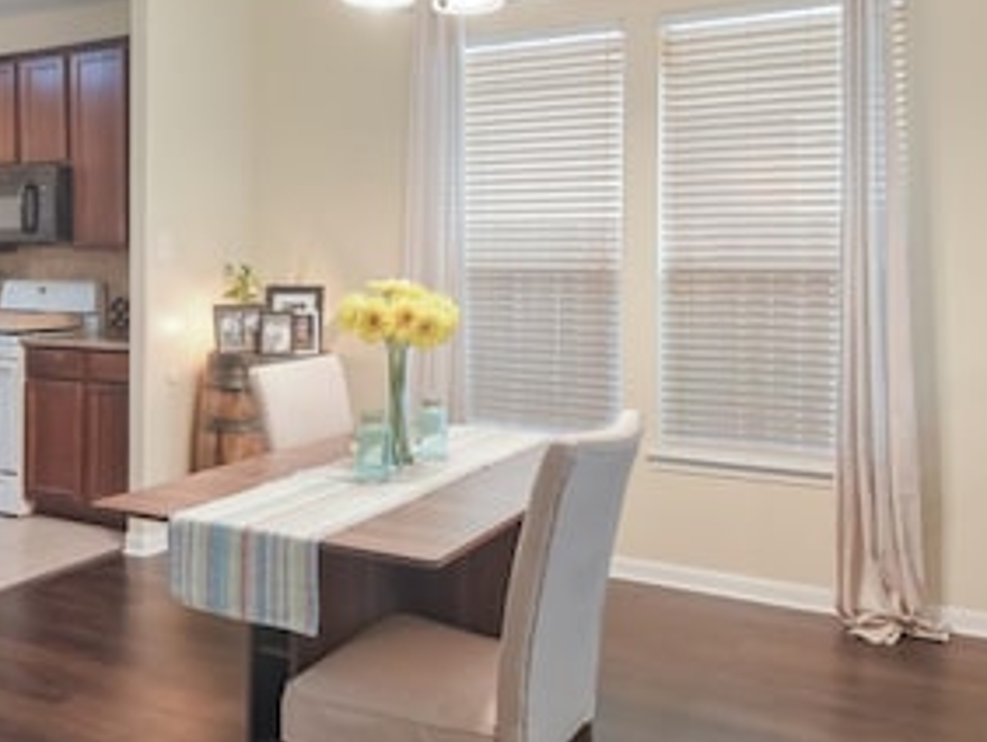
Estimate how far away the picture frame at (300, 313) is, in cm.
460.5
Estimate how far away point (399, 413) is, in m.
2.44
